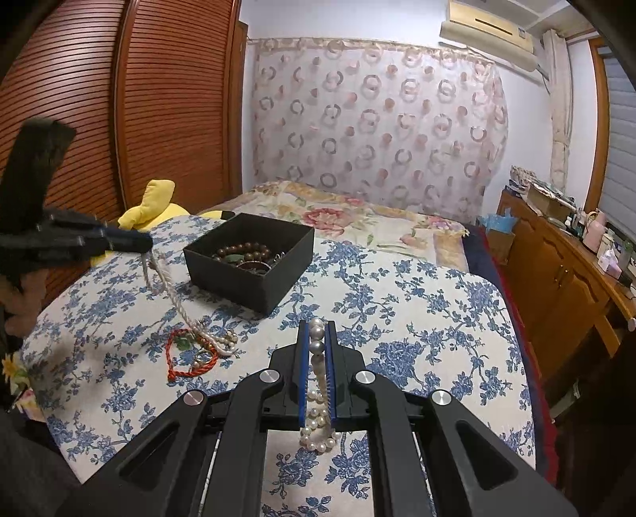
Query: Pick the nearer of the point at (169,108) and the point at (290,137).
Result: Should be the point at (169,108).
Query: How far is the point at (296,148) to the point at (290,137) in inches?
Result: They're about 5.0 in apart.
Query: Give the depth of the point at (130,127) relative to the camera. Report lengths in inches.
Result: 24.6 in or so.
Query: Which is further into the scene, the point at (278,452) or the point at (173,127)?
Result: My answer is the point at (173,127).
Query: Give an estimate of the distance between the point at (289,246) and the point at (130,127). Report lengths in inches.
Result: The distance is about 35.4 in.
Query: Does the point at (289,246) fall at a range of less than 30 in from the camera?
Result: Yes
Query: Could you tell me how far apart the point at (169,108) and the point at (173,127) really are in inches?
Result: The distance is about 4.1 in.
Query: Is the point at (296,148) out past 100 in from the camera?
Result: No
